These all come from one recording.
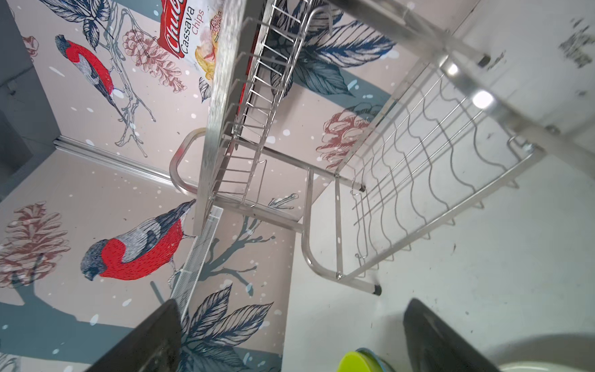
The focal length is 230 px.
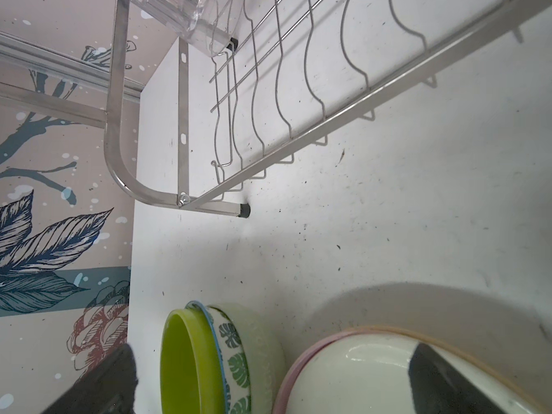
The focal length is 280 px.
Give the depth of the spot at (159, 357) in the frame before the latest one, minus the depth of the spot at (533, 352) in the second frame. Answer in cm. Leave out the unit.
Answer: -6.2
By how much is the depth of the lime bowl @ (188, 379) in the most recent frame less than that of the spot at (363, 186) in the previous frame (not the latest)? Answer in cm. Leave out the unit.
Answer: 29.3
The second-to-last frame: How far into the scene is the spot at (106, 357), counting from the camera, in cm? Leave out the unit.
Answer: 6.5
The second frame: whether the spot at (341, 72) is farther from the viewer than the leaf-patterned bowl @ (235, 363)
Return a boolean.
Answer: True
